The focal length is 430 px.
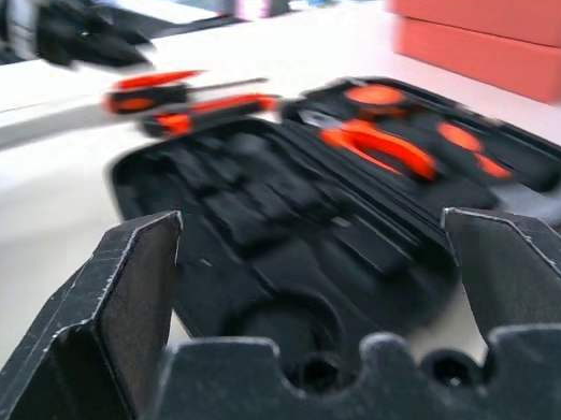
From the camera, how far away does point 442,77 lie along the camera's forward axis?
20.19 inches

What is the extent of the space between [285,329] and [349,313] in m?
0.033

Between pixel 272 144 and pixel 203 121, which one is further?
pixel 203 121

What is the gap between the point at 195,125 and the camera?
16.35 inches

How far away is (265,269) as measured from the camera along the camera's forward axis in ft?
0.784

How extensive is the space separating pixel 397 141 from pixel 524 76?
218mm

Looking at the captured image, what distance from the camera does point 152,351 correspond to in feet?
0.241

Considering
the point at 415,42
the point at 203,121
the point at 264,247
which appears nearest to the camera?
the point at 264,247

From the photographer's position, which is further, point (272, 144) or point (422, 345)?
point (272, 144)

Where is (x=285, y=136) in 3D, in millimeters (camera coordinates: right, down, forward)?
(4, -59, 343)

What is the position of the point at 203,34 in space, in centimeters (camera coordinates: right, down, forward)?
(-12.8, -29.4, 71.2)

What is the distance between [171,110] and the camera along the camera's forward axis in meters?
0.419

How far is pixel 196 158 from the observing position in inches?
13.34

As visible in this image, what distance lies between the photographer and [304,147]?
1.068 feet

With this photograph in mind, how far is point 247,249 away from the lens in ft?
0.849

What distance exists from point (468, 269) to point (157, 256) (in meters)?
0.066

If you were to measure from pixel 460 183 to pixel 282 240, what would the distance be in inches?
5.08

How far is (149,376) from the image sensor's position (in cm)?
7.0

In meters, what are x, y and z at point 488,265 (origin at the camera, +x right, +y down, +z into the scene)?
(0.041, 0.011, 0.082)

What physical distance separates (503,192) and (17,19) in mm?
409

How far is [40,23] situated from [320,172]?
27.7 centimetres

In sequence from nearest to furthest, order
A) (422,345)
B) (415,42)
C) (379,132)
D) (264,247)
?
(422,345) → (264,247) → (379,132) → (415,42)

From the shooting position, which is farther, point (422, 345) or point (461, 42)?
point (461, 42)
